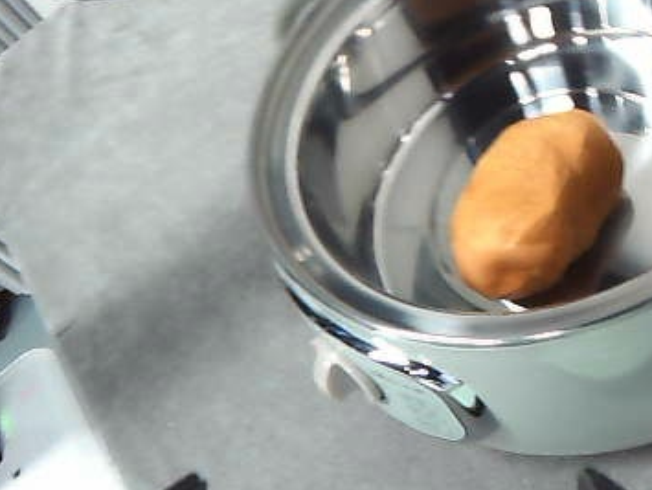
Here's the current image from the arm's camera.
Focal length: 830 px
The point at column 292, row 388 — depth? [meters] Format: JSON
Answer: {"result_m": 0.460}
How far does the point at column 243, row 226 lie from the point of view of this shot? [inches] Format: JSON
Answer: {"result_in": 21.3}
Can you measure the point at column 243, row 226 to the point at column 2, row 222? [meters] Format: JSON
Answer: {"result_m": 0.219}
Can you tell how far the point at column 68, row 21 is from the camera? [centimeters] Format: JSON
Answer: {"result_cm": 75.9}
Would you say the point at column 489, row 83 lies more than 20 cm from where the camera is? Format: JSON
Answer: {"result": true}
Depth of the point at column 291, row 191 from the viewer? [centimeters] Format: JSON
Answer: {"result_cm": 36.4}
